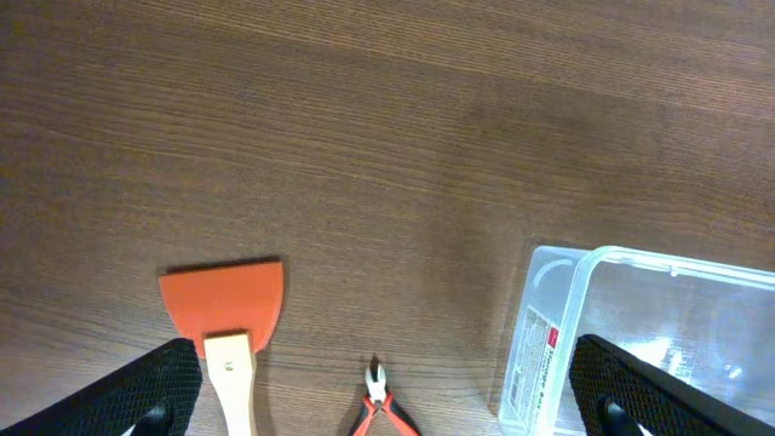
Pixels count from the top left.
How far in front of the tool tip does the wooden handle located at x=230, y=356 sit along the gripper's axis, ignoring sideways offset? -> 6.2 in
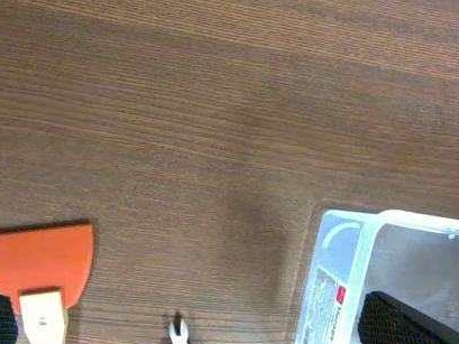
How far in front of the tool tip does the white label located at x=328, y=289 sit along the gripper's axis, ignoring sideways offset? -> 5.8 in
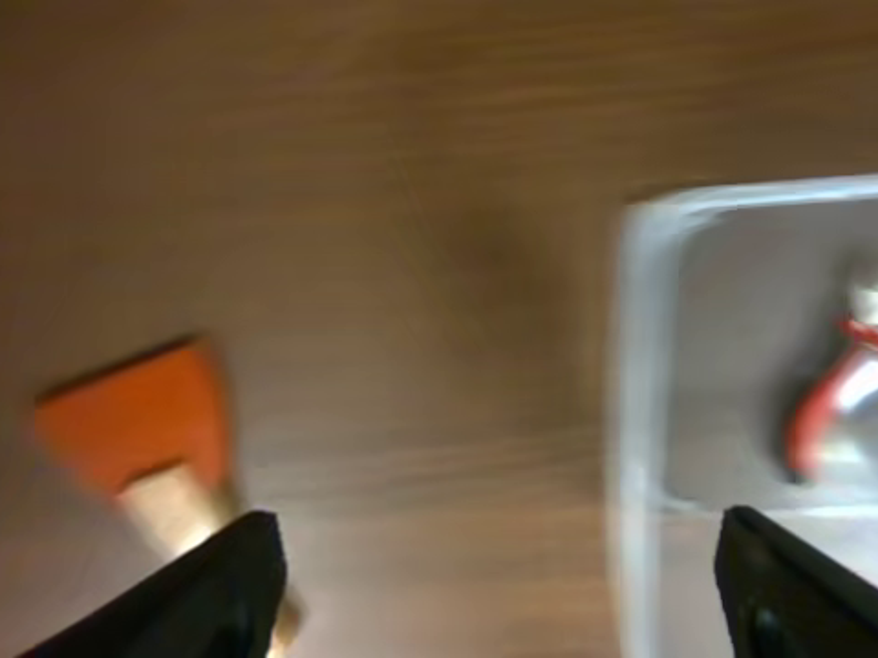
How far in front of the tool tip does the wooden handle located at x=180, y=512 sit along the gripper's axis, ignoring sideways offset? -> 6.0 in
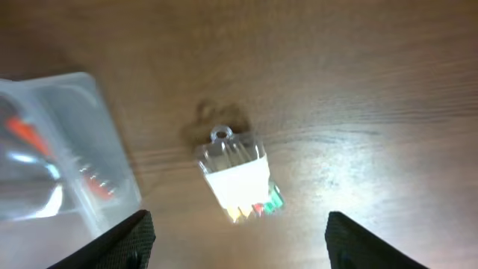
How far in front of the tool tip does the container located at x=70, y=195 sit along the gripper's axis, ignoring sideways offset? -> 6.2 in
